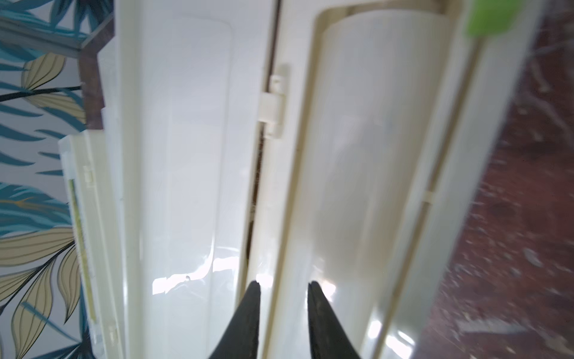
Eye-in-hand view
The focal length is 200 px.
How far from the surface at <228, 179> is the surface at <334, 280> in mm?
78 millimeters
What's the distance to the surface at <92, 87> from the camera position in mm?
465 millimeters
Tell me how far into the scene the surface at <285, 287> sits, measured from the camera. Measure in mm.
122 millimeters
